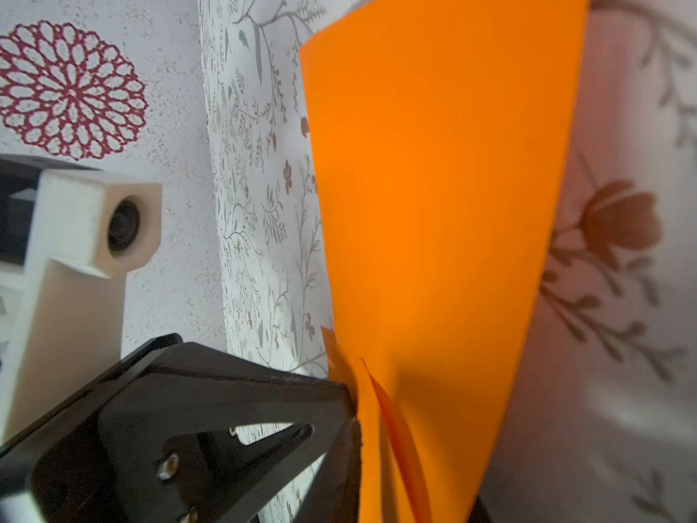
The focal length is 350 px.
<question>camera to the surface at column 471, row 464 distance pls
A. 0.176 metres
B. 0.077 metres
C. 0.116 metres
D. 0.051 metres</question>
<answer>B</answer>
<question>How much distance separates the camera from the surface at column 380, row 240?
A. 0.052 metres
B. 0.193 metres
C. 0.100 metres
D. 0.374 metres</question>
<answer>C</answer>
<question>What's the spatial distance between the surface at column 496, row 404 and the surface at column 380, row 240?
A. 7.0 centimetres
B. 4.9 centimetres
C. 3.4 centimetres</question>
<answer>B</answer>
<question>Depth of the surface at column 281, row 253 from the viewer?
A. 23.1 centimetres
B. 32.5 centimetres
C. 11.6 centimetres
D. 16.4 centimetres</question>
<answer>A</answer>
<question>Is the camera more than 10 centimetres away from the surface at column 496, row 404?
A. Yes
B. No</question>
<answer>B</answer>
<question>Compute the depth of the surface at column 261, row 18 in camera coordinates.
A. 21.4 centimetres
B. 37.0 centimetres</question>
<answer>A</answer>
